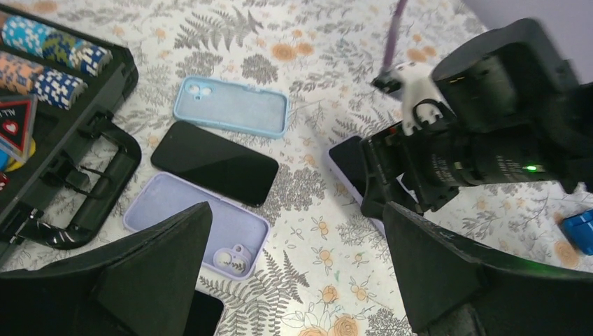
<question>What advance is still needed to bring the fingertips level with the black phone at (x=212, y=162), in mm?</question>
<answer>Approx. 166 mm.</answer>
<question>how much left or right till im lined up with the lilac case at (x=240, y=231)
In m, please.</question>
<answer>Left 0.065 m.</answer>
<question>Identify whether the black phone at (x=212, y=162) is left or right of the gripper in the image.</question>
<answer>Left.</answer>
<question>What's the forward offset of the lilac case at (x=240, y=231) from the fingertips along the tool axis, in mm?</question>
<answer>Approx. 88 mm.</answer>
